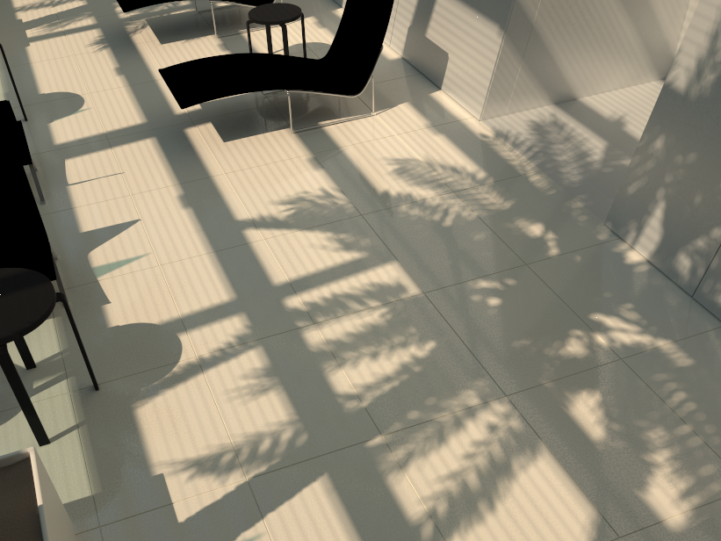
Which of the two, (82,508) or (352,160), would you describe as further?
(352,160)

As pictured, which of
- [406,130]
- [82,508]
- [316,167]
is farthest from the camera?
[406,130]

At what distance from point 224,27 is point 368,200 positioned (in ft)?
14.3

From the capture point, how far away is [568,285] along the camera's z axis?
550 centimetres

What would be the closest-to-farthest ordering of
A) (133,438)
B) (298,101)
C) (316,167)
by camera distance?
1. (133,438)
2. (316,167)
3. (298,101)

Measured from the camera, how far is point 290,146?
7331 mm

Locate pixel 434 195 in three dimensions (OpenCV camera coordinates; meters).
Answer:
(0.60, -0.59, 6.55)

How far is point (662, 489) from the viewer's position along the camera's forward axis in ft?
13.1

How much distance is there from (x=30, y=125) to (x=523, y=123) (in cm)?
475

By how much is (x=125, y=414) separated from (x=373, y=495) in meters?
1.64

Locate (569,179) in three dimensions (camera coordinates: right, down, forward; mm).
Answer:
(1729, -724, 6695)

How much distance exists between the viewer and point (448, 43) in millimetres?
8069

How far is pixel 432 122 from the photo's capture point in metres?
7.63

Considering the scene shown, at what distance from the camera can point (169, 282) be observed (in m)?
5.65

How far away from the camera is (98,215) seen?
6.44m

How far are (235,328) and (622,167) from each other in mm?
3668

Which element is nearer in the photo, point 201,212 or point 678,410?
point 678,410

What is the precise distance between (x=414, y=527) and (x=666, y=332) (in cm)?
230

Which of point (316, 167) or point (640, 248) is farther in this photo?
point (316, 167)

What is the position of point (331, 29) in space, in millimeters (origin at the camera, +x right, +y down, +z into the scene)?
(-347, -2733, 9670)

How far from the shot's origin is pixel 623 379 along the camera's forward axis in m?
4.70

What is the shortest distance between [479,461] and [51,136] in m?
5.51

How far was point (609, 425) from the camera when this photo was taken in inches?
173
